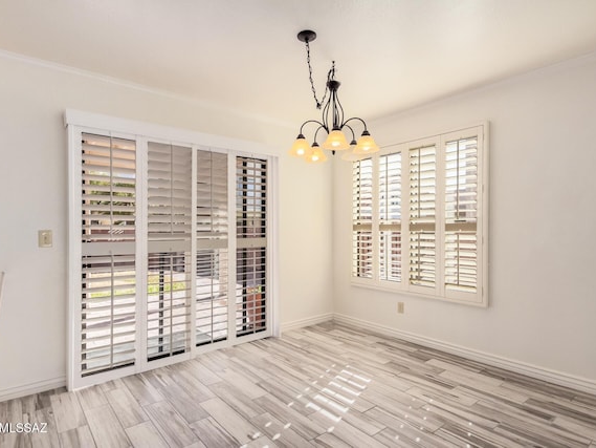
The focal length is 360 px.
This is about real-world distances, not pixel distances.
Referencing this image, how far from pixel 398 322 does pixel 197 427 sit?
251cm

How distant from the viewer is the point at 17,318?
8.75 feet

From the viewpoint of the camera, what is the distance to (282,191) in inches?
169

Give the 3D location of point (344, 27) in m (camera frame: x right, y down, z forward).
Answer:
(0.29, -1.25, 2.32)

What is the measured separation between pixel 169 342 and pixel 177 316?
0.25m

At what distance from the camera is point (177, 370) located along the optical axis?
125 inches

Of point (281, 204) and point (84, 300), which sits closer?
point (84, 300)

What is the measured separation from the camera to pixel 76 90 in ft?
9.59

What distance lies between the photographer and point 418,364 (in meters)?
3.34

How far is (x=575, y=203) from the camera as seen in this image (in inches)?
112

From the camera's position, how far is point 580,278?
2827 millimetres

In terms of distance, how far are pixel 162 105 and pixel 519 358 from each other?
3.91 meters

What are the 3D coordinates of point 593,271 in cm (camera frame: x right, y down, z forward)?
(223, 36, 277)

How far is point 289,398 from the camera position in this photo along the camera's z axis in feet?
8.82

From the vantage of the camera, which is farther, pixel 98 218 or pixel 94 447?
pixel 98 218

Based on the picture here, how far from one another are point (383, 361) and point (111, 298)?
2.48m

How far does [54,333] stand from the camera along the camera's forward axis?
2.80m

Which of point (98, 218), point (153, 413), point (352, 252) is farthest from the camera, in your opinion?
point (352, 252)

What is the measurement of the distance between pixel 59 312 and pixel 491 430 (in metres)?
3.20

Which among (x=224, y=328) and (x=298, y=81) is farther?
(x=224, y=328)

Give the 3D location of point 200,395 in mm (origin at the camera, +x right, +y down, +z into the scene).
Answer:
(-737, 1289, 2721)

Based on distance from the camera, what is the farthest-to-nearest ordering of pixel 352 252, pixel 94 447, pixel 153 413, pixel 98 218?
1. pixel 352 252
2. pixel 98 218
3. pixel 153 413
4. pixel 94 447

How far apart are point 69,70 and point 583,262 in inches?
170
